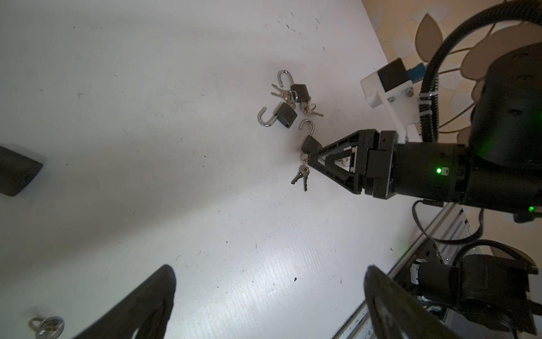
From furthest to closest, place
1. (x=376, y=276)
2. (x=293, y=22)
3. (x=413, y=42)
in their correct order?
(x=413, y=42) > (x=293, y=22) > (x=376, y=276)

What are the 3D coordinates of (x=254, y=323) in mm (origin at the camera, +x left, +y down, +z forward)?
(20, 177, 232)

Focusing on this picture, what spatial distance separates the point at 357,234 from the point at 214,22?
41.3 centimetres

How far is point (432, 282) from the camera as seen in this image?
0.33 meters

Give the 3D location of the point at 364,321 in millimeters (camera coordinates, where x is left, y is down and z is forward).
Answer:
(-152, 230, 306)

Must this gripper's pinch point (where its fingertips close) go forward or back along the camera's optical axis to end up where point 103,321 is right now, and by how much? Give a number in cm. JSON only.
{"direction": "back", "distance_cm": 3.2}

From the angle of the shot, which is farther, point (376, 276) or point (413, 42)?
point (413, 42)

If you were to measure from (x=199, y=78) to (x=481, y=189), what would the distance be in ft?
1.09

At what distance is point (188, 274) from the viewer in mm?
214

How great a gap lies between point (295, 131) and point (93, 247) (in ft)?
0.96

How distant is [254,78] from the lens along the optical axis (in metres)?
0.31

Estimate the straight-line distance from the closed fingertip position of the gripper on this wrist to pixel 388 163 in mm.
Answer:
158

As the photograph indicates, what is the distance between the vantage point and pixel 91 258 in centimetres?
18.1

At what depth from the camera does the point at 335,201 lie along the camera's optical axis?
13.08 inches

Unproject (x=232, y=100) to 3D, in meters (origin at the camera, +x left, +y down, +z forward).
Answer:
(0.058, -0.096, 0.286)

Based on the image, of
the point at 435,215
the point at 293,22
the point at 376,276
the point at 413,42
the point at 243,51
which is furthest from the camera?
the point at 413,42

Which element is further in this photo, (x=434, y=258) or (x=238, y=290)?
(x=434, y=258)

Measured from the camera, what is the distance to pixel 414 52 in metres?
0.53

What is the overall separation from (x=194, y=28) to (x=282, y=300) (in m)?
0.39

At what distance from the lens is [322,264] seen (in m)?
0.29

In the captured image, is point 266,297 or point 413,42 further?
point 413,42

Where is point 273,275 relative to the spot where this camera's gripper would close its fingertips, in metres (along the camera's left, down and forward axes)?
(-0.005, 0.084, 0.162)

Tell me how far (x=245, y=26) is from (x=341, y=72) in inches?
8.90

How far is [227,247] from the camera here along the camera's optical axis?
0.24 meters

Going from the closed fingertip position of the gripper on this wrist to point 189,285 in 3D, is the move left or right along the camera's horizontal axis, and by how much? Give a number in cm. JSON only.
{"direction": "left", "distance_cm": 9.0}

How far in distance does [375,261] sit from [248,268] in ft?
0.80

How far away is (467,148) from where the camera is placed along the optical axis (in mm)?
174
